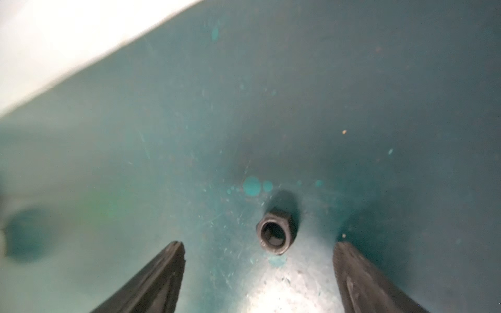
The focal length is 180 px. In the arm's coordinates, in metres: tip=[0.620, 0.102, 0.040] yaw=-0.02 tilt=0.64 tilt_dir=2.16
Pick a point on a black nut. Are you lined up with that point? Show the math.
Black nut: pixel (275, 228)
Going straight down, the gripper lands at: (263, 242)
Gap right in the picture ≈ 0.006 m
Gap up in the picture ≈ 0.007 m
Picture right, in the arm's axes = (cos(yaw), sin(yaw)) = (cos(-0.02), sin(-0.02)) = (1.000, -0.020)
Picture up, in the arm's axes = (-sin(yaw), cos(yaw)) = (0.020, 1.000)
Move = gap right · picture right + gap up · picture up = 0.006 · (1.000, -0.020) + 0.007 · (0.020, 1.000) = (0.006, 0.007) m
Goal = tip + move = (0.620, 0.102) + (0.006, 0.007) = (0.626, 0.109) m
Length of the move = √(0.006² + 0.007²) = 0.009 m
Lined up (within 0.02 m)? 0.009 < 0.02, so yes
